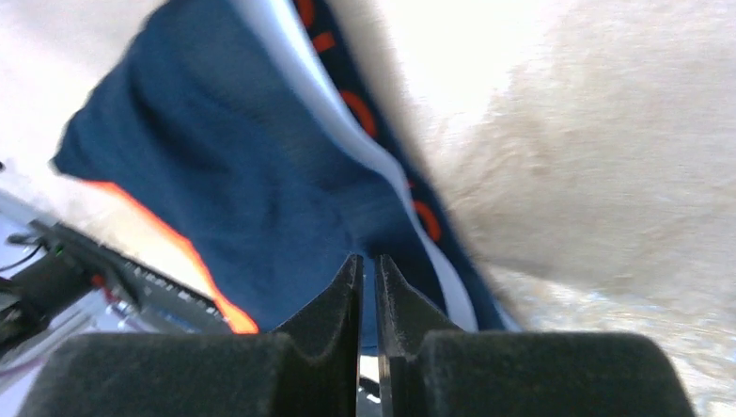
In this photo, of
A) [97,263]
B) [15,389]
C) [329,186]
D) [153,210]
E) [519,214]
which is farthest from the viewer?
[15,389]

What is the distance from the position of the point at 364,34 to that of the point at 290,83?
0.092 ft

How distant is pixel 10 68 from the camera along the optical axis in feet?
0.903

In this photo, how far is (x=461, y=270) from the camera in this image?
14.5 centimetres

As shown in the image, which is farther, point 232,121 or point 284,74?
point 232,121

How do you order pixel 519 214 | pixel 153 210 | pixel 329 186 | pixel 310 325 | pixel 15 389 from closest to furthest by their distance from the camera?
pixel 310 325 → pixel 519 214 → pixel 329 186 → pixel 153 210 → pixel 15 389

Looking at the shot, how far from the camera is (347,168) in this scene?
5.44 inches

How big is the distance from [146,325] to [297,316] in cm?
49.8

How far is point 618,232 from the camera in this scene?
109 mm

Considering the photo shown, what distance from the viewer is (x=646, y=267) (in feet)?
0.363

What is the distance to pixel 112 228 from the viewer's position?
0.370m

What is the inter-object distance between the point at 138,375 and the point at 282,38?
0.108 meters

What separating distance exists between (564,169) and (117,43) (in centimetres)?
19.6

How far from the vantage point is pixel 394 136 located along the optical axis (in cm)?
13.2

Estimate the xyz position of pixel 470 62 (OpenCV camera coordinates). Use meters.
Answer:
(0.026, -0.037, 0.104)

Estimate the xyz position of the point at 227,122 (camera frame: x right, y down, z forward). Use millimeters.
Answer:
(-52, -32, 152)

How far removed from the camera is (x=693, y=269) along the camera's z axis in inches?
4.08

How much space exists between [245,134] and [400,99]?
0.063 metres

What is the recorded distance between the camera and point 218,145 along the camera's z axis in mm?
163

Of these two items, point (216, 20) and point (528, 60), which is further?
point (216, 20)

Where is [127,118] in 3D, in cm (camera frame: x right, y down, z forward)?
(-10.4, -3.9, 17.8)

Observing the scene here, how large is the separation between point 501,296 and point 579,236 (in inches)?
1.64

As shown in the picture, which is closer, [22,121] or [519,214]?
[519,214]
